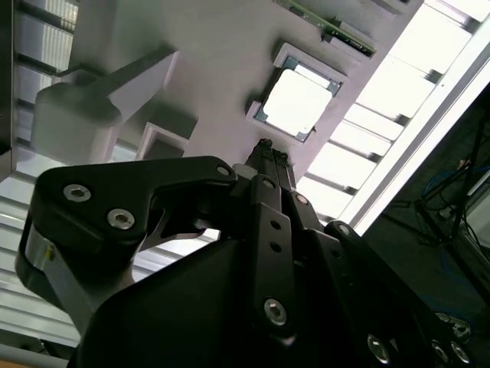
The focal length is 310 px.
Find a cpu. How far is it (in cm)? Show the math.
Position in the image: (297, 103)
Edges: (279, 129), (313, 72)
Size in pixels = √((313 − 279)² + (129 − 72)²) = 66 px
Physical size ≈ 5.0 cm
Depth = focal length × physical size / size in pixels = 310 × 5.0 / 66 = 23.5 cm
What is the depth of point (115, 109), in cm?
12.4
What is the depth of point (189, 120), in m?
0.256
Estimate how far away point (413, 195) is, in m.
1.251
